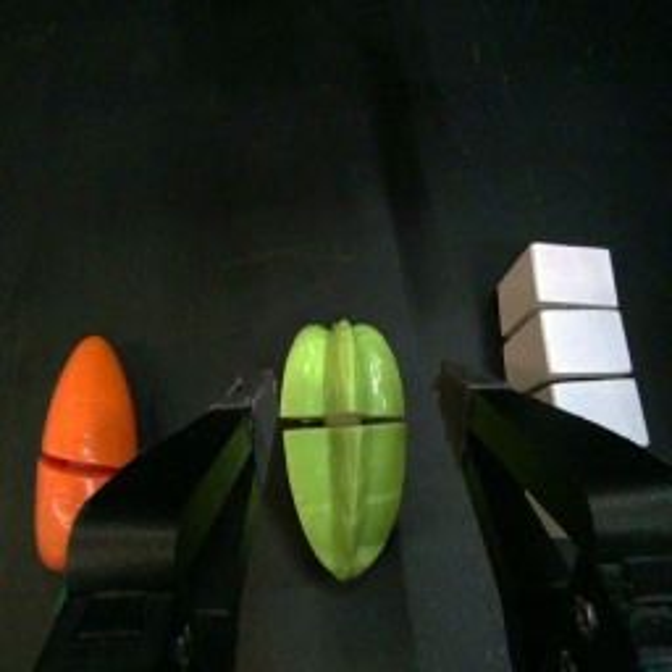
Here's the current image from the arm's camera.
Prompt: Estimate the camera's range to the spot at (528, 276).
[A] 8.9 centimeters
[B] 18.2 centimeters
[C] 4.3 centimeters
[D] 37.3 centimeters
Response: [B] 18.2 centimeters

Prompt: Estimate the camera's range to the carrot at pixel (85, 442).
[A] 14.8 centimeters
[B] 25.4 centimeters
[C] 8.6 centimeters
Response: [A] 14.8 centimeters

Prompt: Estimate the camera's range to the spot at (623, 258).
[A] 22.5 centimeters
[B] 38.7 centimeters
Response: [A] 22.5 centimeters

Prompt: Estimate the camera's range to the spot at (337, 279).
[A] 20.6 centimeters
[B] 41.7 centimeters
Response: [A] 20.6 centimeters

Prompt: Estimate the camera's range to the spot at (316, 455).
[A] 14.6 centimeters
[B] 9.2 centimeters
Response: [A] 14.6 centimeters

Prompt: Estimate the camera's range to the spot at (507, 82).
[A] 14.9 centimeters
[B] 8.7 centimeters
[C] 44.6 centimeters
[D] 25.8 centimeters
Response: [D] 25.8 centimeters

